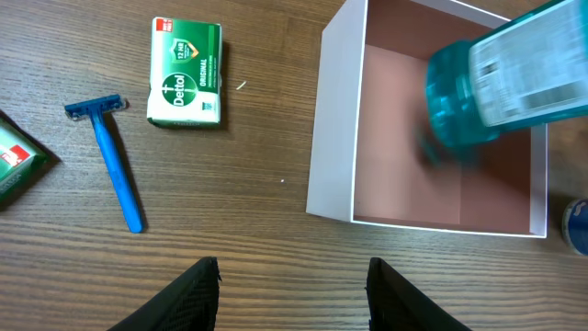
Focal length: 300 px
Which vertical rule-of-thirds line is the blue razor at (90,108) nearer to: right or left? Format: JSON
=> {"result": "left"}
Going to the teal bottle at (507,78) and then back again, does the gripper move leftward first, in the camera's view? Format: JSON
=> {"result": "no"}
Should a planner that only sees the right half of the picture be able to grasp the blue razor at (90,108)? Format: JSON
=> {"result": "no"}
